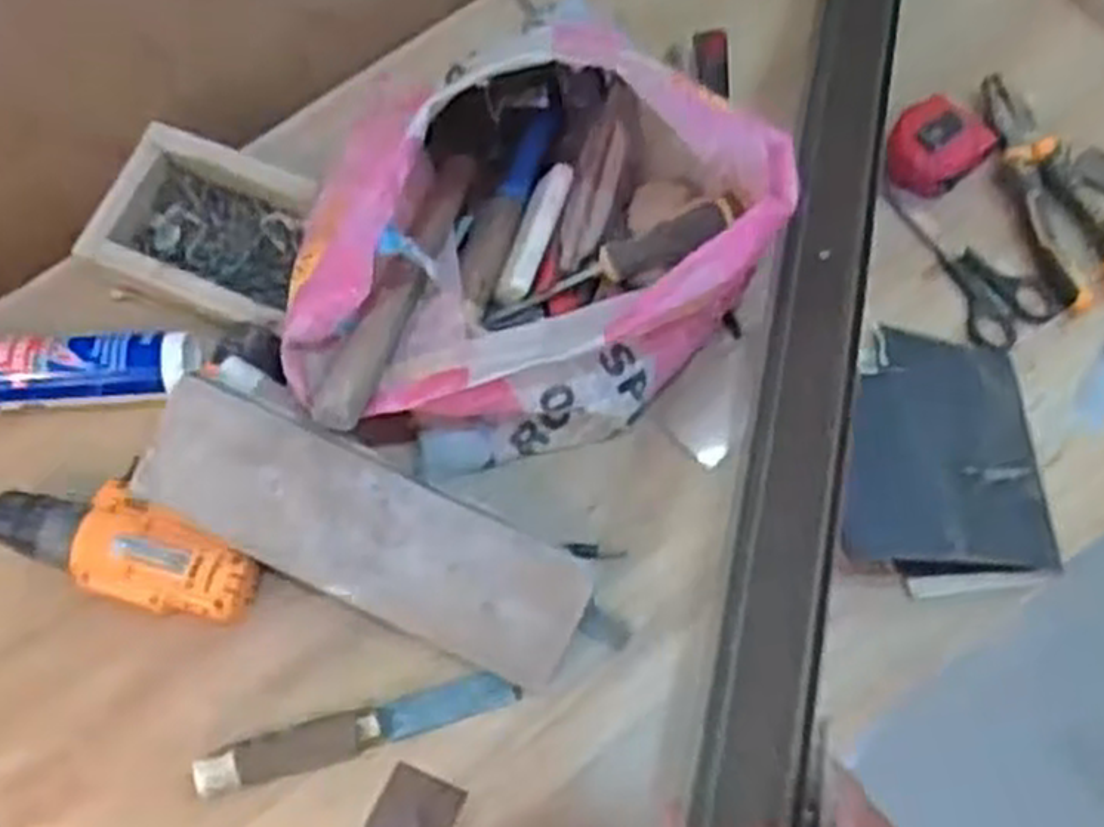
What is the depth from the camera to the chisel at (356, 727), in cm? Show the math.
Opposite edges: (192, 782), (516, 686)
Actual span across the view ~ 21.2 cm
Apparent span = sqrt((516 - 192)**2 + (782 - 686)**2) = 338 px
Focal length ~ 1180 px
Distance from the camera = focal length * actual span / apparent span = 1180 * 21.2 / 338 = 74.0 cm
